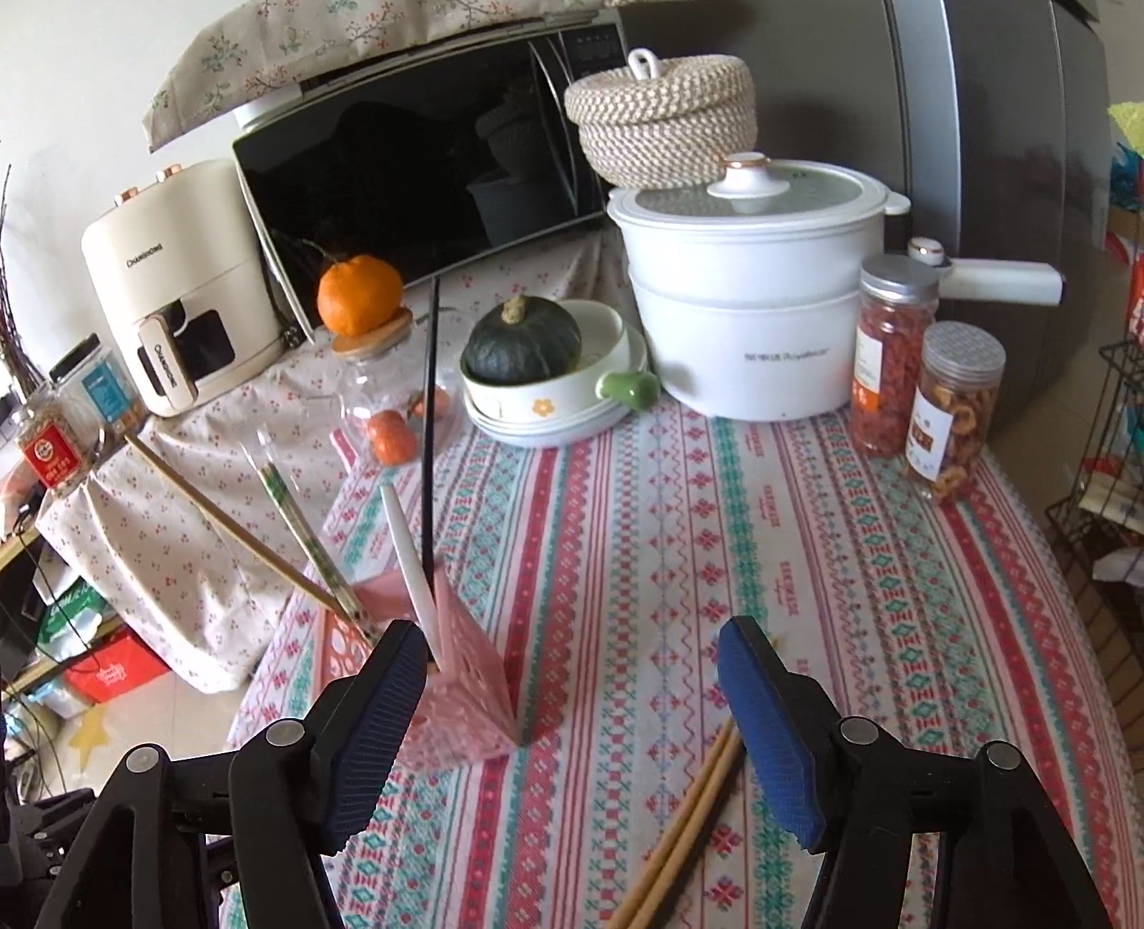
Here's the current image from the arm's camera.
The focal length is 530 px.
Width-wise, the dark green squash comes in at 99 millimetres.
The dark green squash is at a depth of 427 millimetres.
